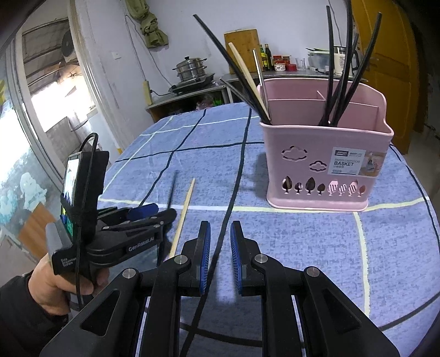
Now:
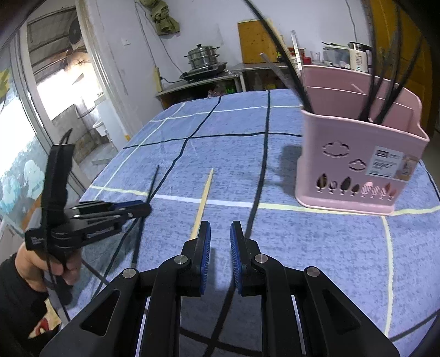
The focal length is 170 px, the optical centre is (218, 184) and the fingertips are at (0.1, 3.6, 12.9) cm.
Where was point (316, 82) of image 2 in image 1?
[279, 94]
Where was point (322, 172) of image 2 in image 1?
[285, 175]
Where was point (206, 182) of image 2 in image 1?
[188, 190]
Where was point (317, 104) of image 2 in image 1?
[277, 115]
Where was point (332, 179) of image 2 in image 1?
[297, 181]
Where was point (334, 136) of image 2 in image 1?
[291, 142]
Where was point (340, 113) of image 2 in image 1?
[301, 120]
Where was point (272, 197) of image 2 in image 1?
[245, 200]
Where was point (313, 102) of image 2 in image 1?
[272, 113]
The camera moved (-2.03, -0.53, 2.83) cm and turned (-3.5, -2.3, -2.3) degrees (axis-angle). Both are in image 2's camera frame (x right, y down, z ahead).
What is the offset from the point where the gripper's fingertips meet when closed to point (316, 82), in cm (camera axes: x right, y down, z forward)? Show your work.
In image 1: (279, 94)
Lens distortion: too large to triangulate
Estimated depth ≈ 14.9 cm
Right of the camera ≈ 11.7 cm
Down from the camera ≈ -12.2 cm
From the fingertips = (right, down, depth) - fingertips = (11.7, -12.2, 14.9) - (0.1, 3.6, 12.9) = (11.6, -15.8, 2.0) cm
If I closed now, would that point be between the fingertips? no
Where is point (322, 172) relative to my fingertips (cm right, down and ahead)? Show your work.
In image 1: (285, 175)
Lens distortion: too large to triangulate
Estimated depth ≈ 14.1 cm
Right of the camera ≈ 10.0 cm
Down from the camera ≈ -1.2 cm
From the fingertips = (right, down, depth) - fingertips = (10.0, -1.2, 14.1) - (0.1, 3.6, 12.9) = (9.9, -4.8, 1.2) cm
If I closed now, would that point be between the fingertips? no
